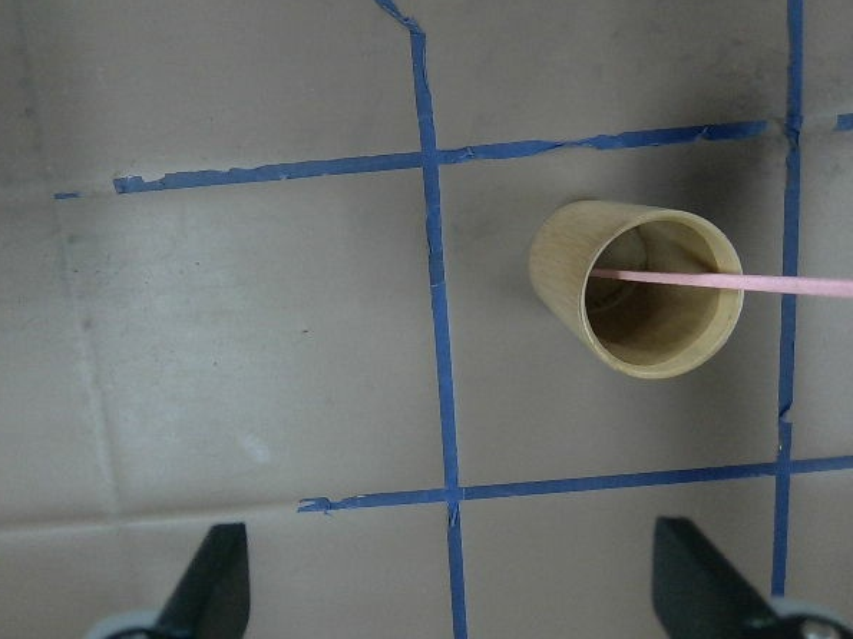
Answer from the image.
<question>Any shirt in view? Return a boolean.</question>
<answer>False</answer>
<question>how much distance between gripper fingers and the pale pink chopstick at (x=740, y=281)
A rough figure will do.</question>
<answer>Approx. 22 cm.</answer>
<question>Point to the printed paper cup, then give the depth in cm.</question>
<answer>I don't see the printed paper cup anywhere in the frame.</answer>
